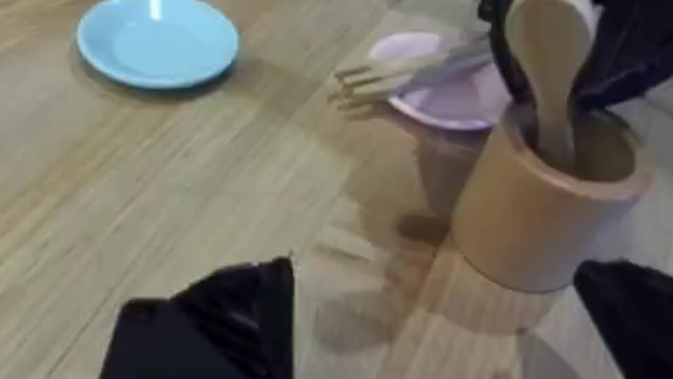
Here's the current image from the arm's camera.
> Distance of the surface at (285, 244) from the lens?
25 cm
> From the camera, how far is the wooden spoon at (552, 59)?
21 cm
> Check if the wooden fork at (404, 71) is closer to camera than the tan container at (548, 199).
no
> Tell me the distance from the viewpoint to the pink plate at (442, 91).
34 cm
